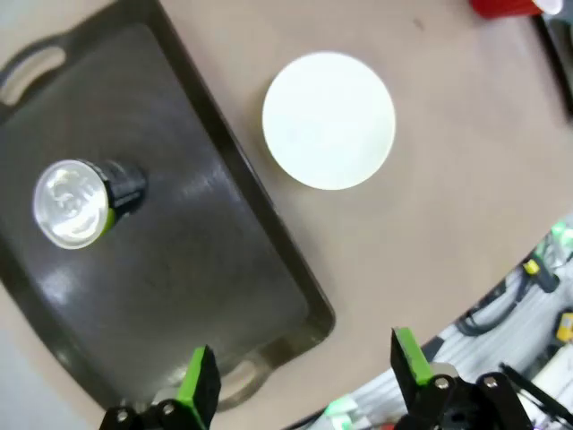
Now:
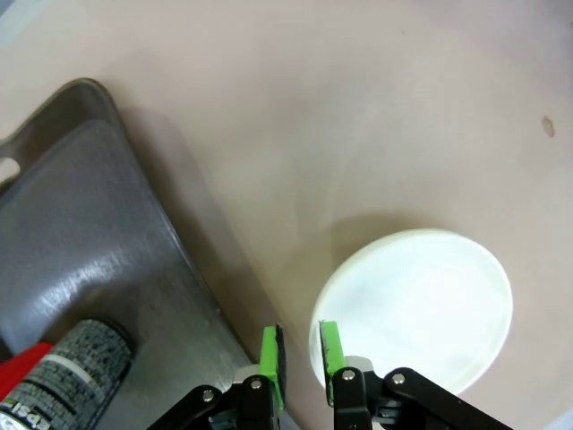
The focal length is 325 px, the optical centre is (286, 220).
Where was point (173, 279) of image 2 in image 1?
[183, 118]
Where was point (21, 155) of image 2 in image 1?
[72, 44]
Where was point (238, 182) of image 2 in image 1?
[229, 52]
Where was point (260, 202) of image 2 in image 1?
[242, 63]
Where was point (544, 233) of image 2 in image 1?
[430, 87]
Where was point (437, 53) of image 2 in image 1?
out of view
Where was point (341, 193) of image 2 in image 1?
[290, 57]
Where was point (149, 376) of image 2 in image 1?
[154, 218]
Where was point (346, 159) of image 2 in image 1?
[291, 38]
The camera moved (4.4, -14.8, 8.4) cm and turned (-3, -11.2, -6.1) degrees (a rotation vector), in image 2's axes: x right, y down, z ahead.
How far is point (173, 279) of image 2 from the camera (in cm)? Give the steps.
Same point in image 1: (183, 118)
Lens distortion: too large to triangulate
Estimated depth ≈ 19.2 cm
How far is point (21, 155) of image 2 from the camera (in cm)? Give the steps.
Same point in image 1: (72, 44)
Lens distortion: too large to triangulate
Estimated depth ≈ 16.1 cm
